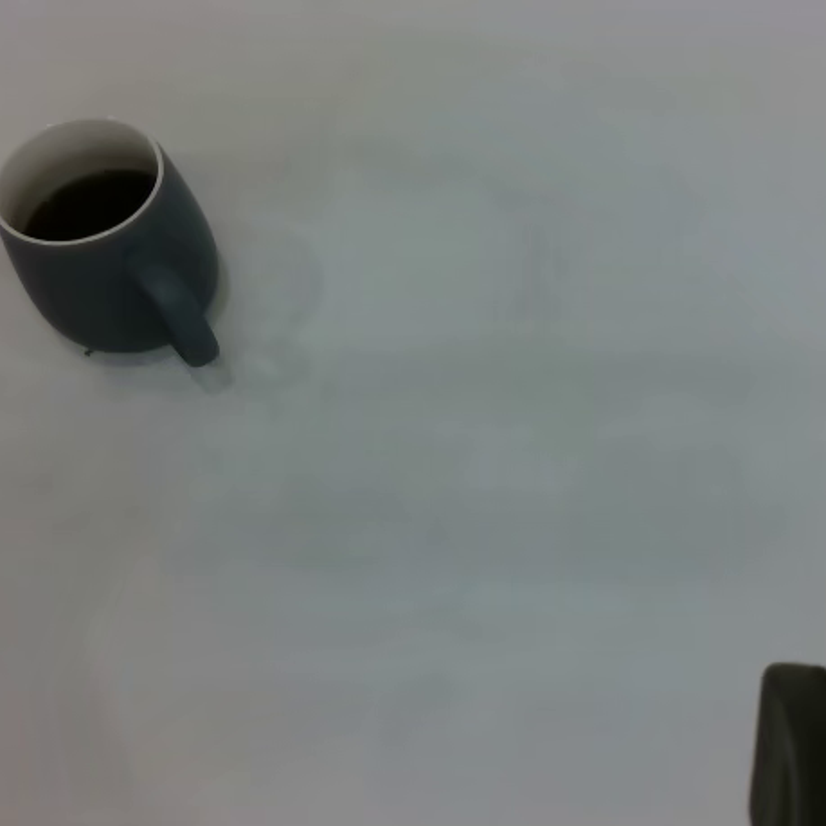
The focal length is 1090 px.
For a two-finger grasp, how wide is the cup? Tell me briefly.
Width-wise, the cup comes in at 9 centimeters.
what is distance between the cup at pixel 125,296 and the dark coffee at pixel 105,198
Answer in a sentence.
Taking depth into account, the cup at pixel 125,296 and the dark coffee at pixel 105,198 are 6 centimeters apart.
